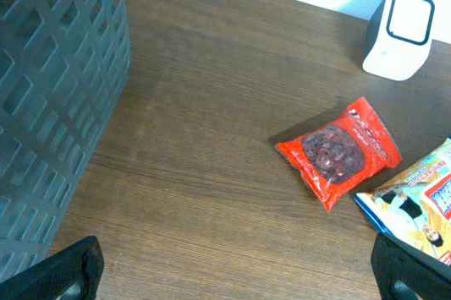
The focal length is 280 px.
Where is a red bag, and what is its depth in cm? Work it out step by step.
Position in the image: (338, 155)
Opposite edges: (323, 126), (360, 181)
Size in the image = sqrt((360 - 323)^2 + (181 - 126)^2) = 66 px
True size ≈ 9.3 cm
Distance = focal length * true size / size in the image = 280 * 9.3 / 66 = 39.5 cm
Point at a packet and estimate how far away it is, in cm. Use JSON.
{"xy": [423, 208], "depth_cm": 36.5}
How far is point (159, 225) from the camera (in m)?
0.34
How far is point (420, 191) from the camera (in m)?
0.38
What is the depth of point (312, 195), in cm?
38.7
